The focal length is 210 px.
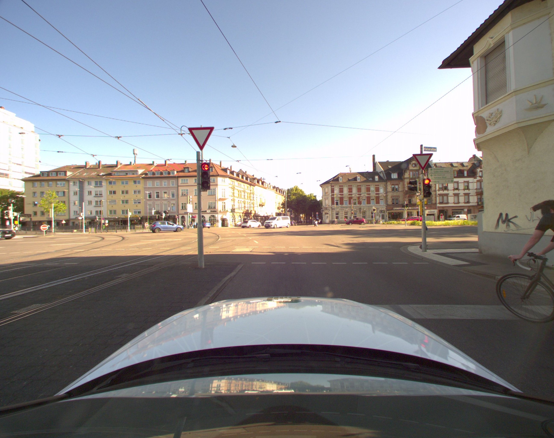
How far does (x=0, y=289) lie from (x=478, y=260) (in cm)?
1273

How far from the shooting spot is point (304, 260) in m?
7.35

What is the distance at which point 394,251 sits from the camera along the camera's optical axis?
924cm

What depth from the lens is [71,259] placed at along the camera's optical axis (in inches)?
318

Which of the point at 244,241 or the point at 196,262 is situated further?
the point at 244,241

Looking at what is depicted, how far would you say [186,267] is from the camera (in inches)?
249

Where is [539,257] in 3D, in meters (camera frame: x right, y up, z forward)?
(3.65, -0.55, 2.93)

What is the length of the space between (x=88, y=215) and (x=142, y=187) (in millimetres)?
17166

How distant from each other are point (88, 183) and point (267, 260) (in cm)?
7525

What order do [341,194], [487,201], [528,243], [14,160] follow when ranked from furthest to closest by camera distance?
[14,160] → [341,194] → [487,201] → [528,243]

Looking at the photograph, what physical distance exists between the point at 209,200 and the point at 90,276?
55136mm

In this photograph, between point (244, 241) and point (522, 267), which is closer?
point (522, 267)

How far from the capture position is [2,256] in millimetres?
9600

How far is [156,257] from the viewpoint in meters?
8.15

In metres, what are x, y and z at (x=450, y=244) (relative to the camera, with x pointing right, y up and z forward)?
(8.61, -1.32, 10.55)

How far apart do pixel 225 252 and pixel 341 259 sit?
4.90m

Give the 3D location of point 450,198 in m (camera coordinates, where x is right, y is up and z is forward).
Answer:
(46.48, 5.30, 56.88)

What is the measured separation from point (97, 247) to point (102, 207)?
60.8m

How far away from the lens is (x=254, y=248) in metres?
10.0

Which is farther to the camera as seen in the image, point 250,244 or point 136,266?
point 250,244

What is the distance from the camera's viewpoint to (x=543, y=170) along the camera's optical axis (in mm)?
5795

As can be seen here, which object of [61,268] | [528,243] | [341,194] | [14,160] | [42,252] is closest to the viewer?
[528,243]

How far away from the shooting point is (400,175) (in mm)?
57753
